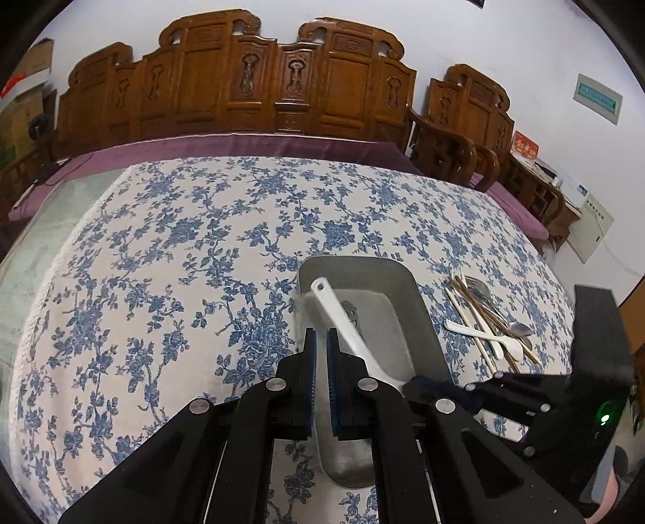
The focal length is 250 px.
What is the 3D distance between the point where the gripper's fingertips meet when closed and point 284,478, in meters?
0.136

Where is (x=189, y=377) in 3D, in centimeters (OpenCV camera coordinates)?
(-12.3, 9.6, 19.3)

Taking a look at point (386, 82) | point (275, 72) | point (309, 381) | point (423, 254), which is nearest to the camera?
point (309, 381)

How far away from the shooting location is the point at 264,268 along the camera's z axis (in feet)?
0.974

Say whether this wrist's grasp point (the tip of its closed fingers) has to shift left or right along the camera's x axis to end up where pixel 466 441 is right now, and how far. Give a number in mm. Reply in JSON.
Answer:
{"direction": "right", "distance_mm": 42}

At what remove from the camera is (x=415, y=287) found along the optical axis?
0.246m

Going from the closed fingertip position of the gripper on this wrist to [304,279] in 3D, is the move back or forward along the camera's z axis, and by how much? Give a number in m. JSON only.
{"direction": "forward", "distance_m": 0.122}

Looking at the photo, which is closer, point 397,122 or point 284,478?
point 284,478

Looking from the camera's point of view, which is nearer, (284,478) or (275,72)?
(284,478)

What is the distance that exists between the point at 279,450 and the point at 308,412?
142 millimetres

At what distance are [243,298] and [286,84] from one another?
109.9 centimetres

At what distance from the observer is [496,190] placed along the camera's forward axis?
1.046 m

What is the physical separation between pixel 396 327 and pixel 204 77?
127.3 centimetres

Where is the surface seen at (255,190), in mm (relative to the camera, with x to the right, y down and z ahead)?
(-119, -150, 415)

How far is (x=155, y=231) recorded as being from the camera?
308mm

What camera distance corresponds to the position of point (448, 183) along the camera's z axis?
0.626m

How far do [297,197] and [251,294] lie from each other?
22.0 centimetres

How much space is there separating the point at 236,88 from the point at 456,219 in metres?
1.075

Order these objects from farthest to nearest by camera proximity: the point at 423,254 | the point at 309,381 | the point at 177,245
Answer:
the point at 423,254
the point at 177,245
the point at 309,381

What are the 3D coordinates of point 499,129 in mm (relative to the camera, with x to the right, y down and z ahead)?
(1127, -919, 1075)

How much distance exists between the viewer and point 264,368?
21.6 cm

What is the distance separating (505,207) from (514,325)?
2.876 feet

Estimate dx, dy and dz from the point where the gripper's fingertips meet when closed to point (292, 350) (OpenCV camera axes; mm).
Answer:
(-29, 40, 103)

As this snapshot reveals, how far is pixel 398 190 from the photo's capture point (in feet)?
1.692

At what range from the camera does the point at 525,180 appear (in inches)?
41.28

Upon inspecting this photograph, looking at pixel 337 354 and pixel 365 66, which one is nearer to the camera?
pixel 337 354

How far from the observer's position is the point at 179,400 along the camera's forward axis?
176 mm
